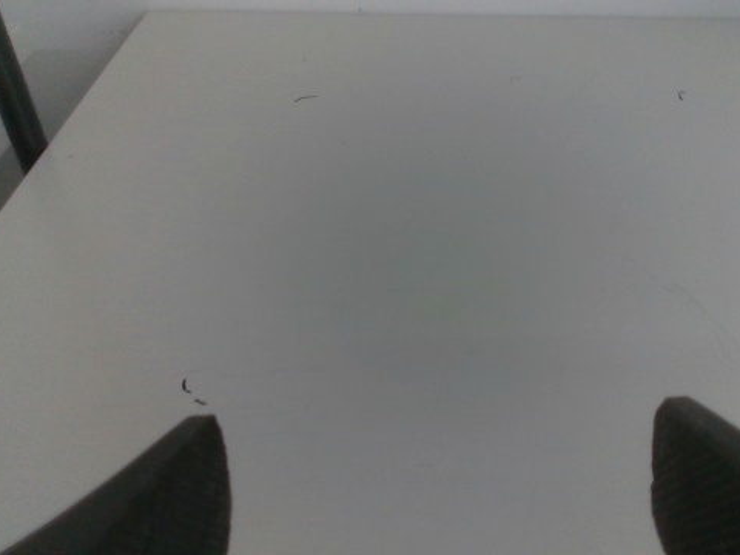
Prompt: Quick one: lateral offset from the jaws to the dark post at (0,85)?
Response: left by 0.238 m

Prompt: End effector frame, image vertical: up or down toward the dark post at (0,85)?
Response: up

